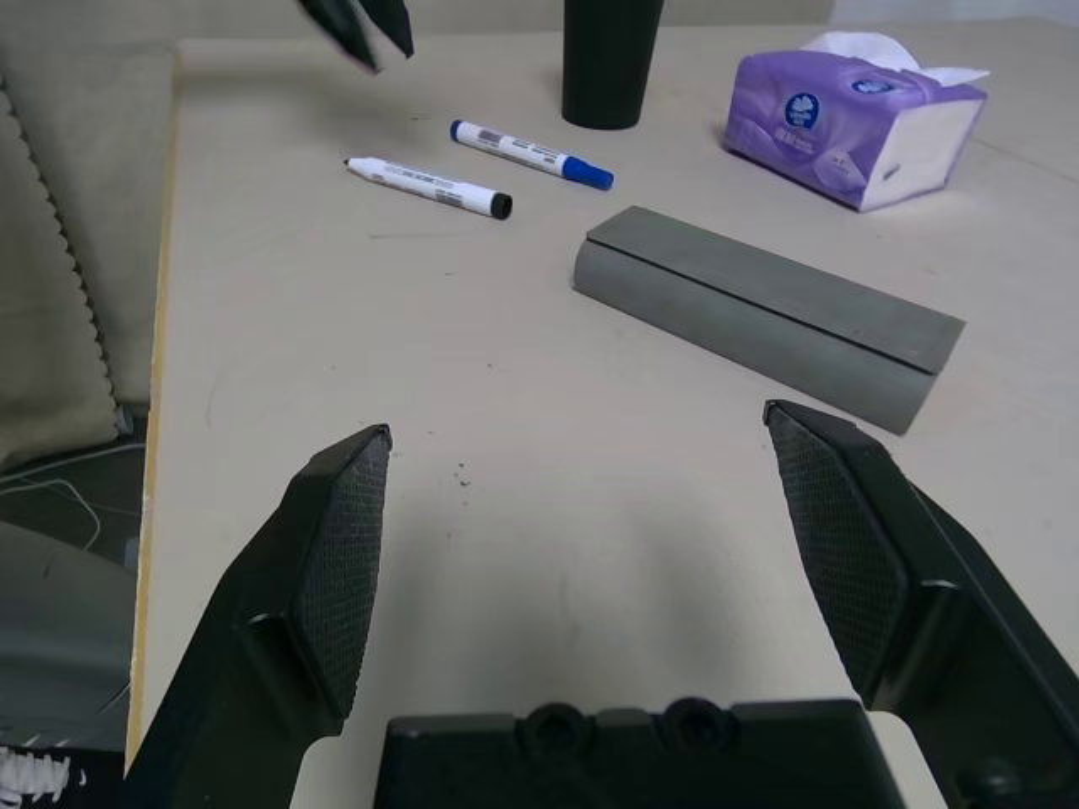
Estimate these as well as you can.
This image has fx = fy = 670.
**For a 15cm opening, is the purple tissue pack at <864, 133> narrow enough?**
yes

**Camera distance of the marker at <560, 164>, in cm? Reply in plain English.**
From the lens, the marker at <560, 164> is about 41cm away.

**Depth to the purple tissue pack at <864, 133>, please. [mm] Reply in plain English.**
Along the camera's viewing axis, the purple tissue pack at <864, 133> is 379mm out.

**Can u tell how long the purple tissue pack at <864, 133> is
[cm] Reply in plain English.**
Judging from the image, the purple tissue pack at <864, 133> is about 15cm long.

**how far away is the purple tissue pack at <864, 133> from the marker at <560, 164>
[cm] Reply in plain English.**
The segment joining the marker at <560, 164> and the purple tissue pack at <864, 133> has a length of 18cm.

